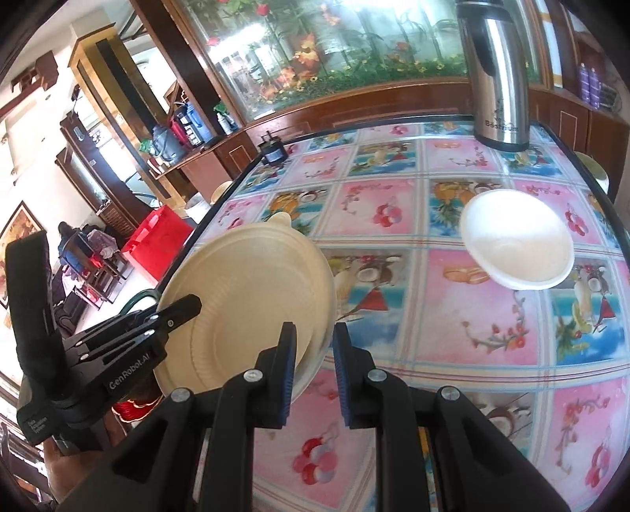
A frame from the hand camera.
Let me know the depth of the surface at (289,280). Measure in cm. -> From where the picture was taken, the surface at (289,280) is about 17.5 cm away.
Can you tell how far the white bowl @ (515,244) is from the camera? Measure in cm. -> The camera is separated from the white bowl @ (515,244) by 20.1 cm.
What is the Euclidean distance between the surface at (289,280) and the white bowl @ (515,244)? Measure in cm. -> Going straight from the surface at (289,280) to the white bowl @ (515,244) covers 24.7 cm.
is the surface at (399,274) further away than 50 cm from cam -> no
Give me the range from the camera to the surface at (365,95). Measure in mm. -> Looking through the camera, the surface at (365,95) is about 943 mm away.
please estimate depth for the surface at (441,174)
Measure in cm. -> The depth of the surface at (441,174) is 32.1 cm.
